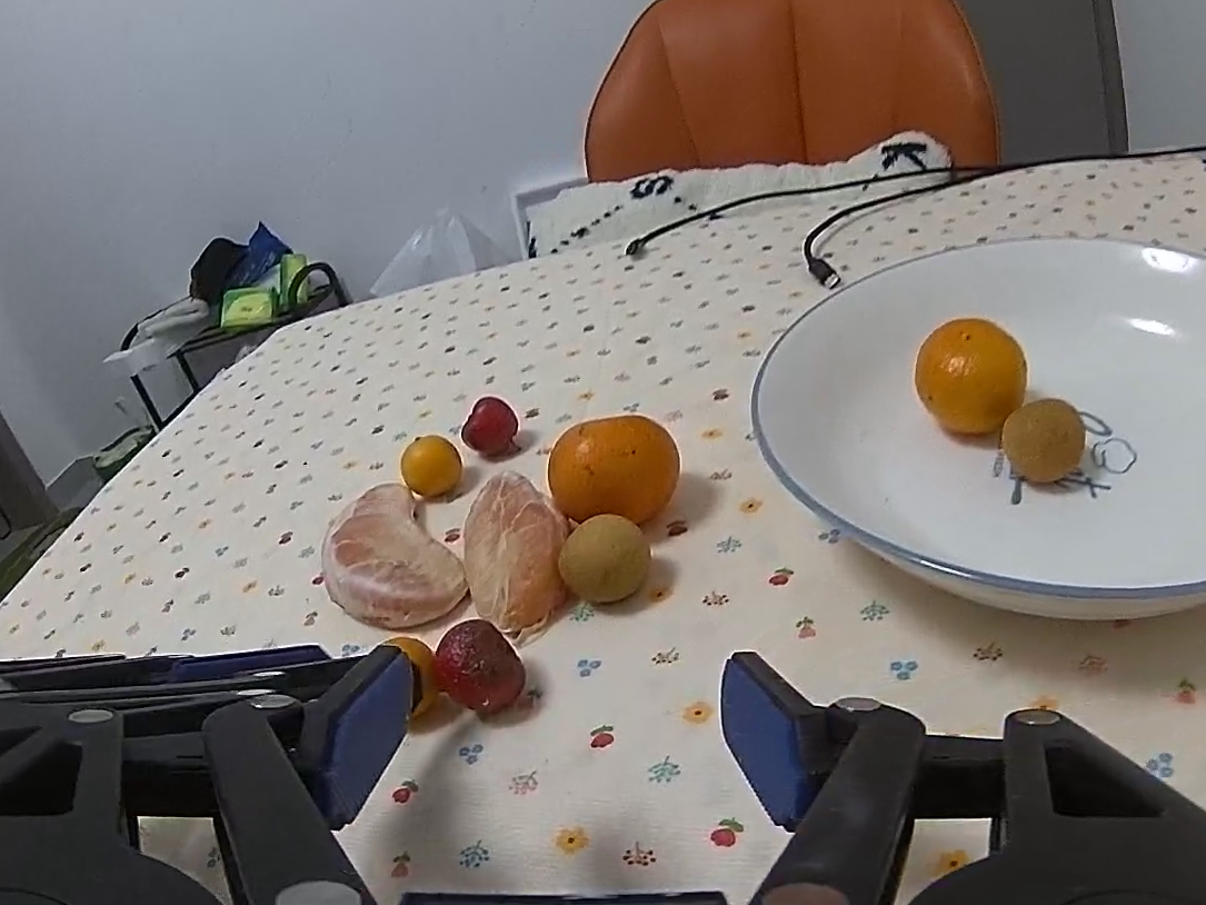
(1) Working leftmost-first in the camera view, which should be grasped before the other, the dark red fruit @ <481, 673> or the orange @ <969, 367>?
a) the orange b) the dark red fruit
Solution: b
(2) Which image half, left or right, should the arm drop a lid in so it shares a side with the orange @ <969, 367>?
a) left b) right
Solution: b
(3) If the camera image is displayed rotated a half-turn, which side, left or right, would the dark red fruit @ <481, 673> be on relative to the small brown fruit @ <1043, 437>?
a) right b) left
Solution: a
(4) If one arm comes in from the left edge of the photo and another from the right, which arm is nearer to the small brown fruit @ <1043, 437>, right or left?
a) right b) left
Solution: a
